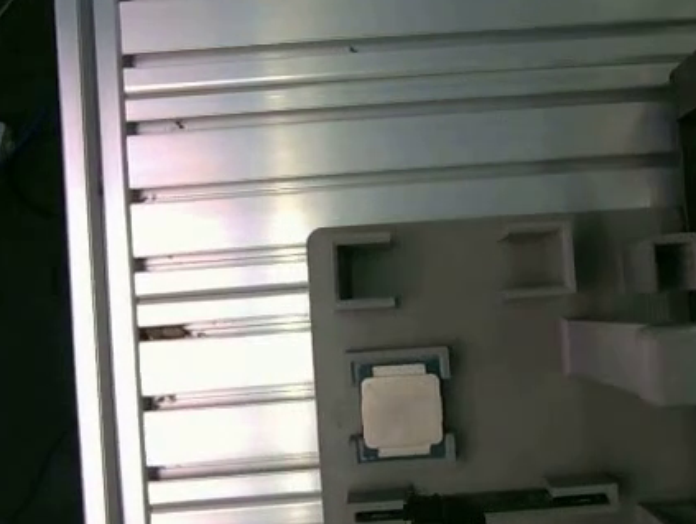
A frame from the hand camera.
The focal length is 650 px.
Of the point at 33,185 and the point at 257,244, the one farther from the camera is the point at 33,185.
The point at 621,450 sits 14.0in from the camera.
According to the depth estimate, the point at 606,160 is 14.6in from the camera.
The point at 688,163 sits 13.8in from the camera.
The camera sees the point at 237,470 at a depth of 14.7in.
